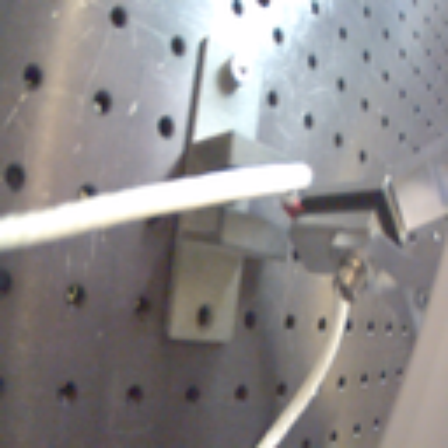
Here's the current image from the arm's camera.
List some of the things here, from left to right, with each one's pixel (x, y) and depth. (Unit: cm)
1. gray metal bracket: [215, 243]; 11.4 cm
2. gray metal connector block: [215, 243]; 11.4 cm
3. metal screw: [236, 68]; 13.8 cm

